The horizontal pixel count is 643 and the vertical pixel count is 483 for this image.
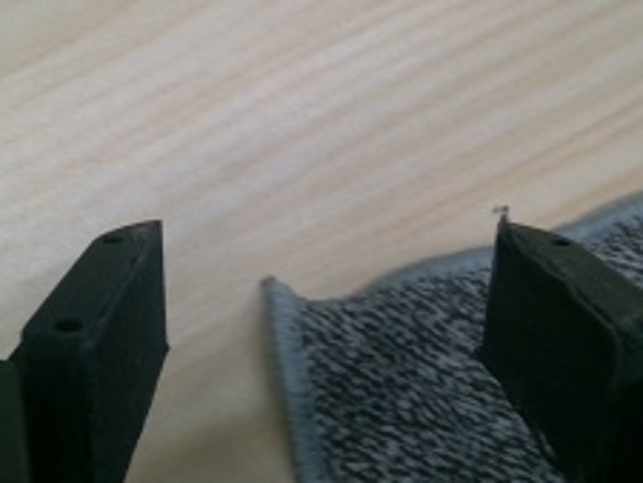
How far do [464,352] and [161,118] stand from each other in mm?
84

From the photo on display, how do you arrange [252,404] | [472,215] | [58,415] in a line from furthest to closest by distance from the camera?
[472,215] > [252,404] > [58,415]

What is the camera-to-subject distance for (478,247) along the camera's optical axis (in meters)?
0.143

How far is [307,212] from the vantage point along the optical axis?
0.455 feet

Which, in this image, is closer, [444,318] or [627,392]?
[627,392]

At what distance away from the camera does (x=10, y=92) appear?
135mm

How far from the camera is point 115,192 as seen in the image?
132 mm

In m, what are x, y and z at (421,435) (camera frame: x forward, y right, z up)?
(0.125, 0.020, -0.039)

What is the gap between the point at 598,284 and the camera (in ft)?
0.270

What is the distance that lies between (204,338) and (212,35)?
75 millimetres

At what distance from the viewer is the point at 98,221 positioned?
0.422ft

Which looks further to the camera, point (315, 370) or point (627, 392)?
point (315, 370)

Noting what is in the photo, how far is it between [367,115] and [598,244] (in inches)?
2.44

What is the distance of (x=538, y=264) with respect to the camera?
88 millimetres

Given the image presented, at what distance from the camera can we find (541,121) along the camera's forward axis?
160mm

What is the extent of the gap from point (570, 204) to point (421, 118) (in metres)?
0.041

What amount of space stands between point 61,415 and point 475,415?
8.7 cm

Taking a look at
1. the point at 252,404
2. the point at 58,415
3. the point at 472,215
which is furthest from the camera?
the point at 472,215

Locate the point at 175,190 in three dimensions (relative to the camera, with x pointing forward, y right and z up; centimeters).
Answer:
(13.5, -3.2, 1.1)

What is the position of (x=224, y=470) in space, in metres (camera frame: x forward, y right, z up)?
(0.117, -0.019, -0.044)

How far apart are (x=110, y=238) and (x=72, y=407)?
3.1 centimetres

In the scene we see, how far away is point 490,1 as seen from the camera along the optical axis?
0.171m

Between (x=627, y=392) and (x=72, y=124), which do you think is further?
(x=72, y=124)
